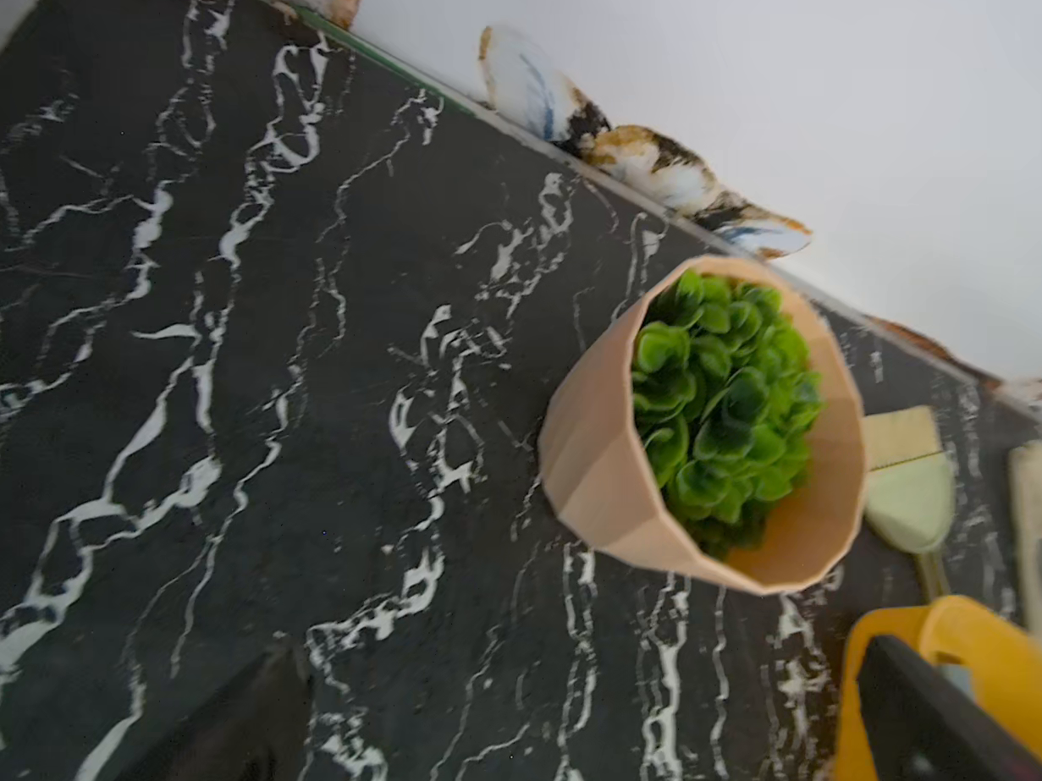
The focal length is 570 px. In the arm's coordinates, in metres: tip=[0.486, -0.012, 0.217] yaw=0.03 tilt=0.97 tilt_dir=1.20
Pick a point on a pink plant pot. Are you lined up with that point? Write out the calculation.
Pink plant pot: at (599, 484)
Where the gripper would land if it went straight down: (373, 626)
Offset right in the picture ~ 0.069 m
Offset up in the picture ~ 0.051 m
Picture right, in the arm's axes = (cos(yaw), sin(yaw)) = (cos(0.03), sin(0.03)) = (1.000, 0.030)
Picture up, in the arm's axes = (-sin(yaw), cos(yaw)) = (-0.030, 1.000)
Move = offset right * picture right + offset up * picture up = 0.069 * (1.000, 0.030) + 0.051 * (-0.030, 1.000) = (0.067, 0.053) m
New position = tip + move = (0.486, -0.012) + (0.067, 0.053) = (0.553, 0.041) m
Distance to move = sqrt(0.067**2 + 0.053**2) = 0.085 m
Lined up (within 0.02 m)? 0.085 >= 0.02, so no
